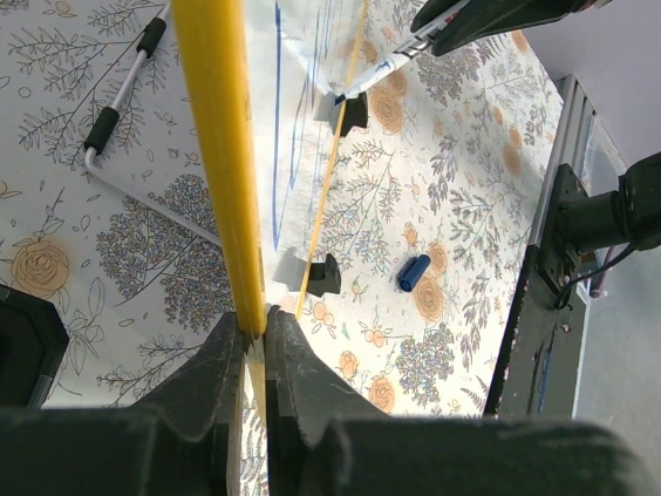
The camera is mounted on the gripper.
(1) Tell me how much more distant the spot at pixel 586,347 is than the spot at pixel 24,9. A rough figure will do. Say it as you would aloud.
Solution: thirty-seven centimetres
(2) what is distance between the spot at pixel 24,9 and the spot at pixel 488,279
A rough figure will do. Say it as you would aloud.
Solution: forty-four centimetres
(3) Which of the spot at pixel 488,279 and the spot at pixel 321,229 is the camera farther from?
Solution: the spot at pixel 488,279
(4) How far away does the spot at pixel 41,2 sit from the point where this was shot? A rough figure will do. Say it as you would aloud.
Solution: twenty-six centimetres
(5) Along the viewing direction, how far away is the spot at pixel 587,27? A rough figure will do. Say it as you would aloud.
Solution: seventy-nine centimetres
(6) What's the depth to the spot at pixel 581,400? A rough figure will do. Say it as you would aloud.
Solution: fifty-nine centimetres
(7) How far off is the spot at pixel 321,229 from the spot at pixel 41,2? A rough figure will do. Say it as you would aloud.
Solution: twenty-two centimetres
